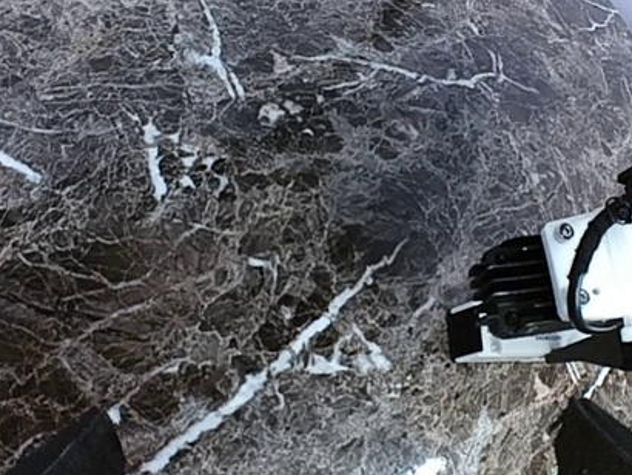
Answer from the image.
How far must I push the gripper forward so the fingertips line up with the white strip at <255, 383>? 8.9 cm
Need the left-right offset of the white strip at <255, 383> wrt the fingertips. left: 3.4 cm
